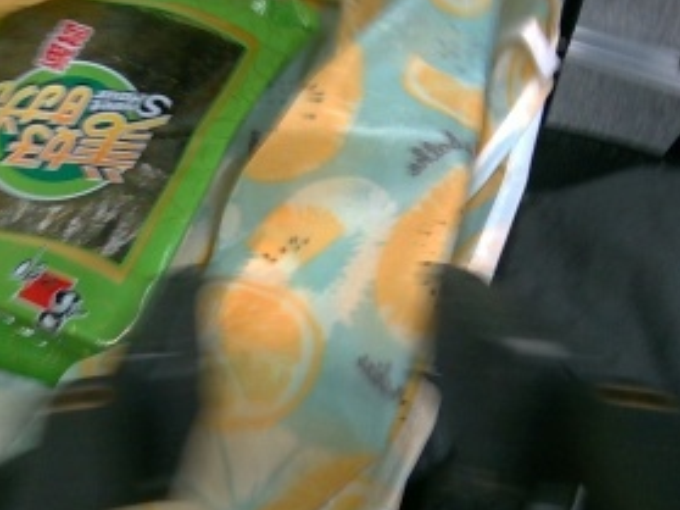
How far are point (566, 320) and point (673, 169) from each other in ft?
0.299

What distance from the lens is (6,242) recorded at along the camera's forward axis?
136mm

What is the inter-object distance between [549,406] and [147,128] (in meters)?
0.136

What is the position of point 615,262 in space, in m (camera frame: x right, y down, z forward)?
(0.114, 0.003, 0.236)

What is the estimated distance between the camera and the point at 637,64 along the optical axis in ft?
3.433

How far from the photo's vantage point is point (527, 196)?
267 mm

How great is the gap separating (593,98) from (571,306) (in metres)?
0.897

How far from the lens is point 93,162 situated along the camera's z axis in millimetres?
151

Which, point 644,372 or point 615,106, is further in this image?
point 615,106

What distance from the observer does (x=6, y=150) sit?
14.7cm

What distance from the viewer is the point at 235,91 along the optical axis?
0.168 meters

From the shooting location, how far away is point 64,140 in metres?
0.152

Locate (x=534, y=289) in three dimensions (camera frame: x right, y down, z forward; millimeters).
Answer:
(82, 15, 237)

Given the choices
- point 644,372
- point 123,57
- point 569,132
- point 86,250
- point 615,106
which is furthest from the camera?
point 615,106

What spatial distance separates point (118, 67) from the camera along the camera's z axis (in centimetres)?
16.5

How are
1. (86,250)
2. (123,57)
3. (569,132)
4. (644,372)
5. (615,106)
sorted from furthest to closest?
1. (615,106)
2. (569,132)
3. (644,372)
4. (123,57)
5. (86,250)

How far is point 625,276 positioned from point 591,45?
980mm

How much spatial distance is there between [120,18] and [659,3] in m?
1.242

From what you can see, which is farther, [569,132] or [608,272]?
[569,132]

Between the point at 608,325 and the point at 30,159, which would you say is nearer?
the point at 30,159

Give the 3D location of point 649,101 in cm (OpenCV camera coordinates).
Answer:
(54.3, -27.2, 101.0)

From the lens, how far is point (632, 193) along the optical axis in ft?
0.821

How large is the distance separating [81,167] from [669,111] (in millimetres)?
1098
